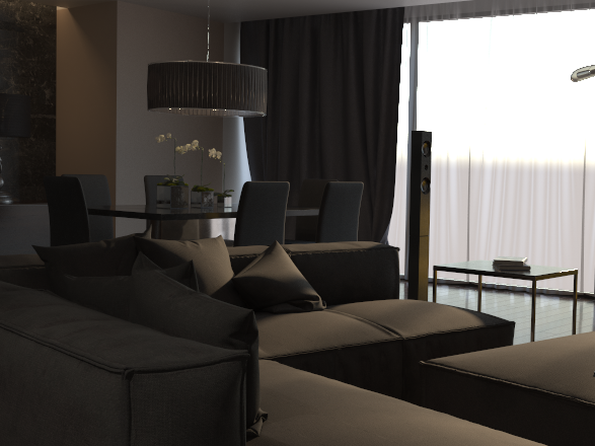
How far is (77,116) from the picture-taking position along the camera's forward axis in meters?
8.67

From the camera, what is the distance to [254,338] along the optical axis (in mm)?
2088

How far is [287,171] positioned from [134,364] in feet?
24.0

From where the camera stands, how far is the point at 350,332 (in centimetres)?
348

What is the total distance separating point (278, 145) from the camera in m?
9.14

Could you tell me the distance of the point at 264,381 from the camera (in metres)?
2.62

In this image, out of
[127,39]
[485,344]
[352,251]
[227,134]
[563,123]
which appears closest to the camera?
[485,344]

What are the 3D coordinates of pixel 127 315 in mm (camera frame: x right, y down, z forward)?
(-448, 246, 2447)

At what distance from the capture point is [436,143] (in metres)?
8.22

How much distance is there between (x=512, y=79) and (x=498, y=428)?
17.6 ft

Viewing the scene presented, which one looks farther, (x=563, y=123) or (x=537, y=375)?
(x=563, y=123)

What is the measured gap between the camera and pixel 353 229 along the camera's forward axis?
600 cm

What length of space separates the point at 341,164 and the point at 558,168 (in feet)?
7.21

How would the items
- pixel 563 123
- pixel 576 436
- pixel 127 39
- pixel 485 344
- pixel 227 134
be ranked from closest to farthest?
pixel 576 436 → pixel 485 344 → pixel 563 123 → pixel 127 39 → pixel 227 134

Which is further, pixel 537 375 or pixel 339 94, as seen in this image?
pixel 339 94

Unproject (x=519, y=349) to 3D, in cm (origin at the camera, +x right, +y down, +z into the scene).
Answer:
(79, 45, 313)

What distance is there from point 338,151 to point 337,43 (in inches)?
41.5

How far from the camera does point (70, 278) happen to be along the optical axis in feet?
8.67

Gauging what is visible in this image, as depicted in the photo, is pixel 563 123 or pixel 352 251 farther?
pixel 563 123

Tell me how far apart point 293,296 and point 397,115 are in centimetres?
482

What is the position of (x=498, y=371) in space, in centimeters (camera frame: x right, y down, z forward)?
(66, 49, 288)

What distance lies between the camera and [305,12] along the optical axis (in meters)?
8.37

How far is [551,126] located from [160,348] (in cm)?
626
